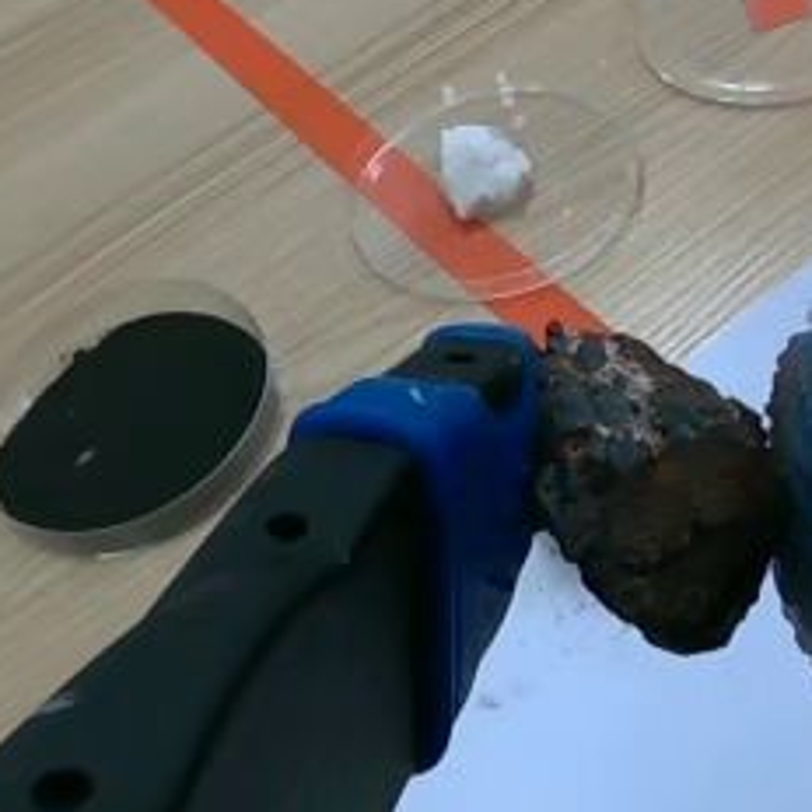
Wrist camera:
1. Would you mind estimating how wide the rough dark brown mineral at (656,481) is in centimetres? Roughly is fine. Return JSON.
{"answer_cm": 3}
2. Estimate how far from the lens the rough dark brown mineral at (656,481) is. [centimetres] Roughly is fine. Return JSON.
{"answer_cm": 13}
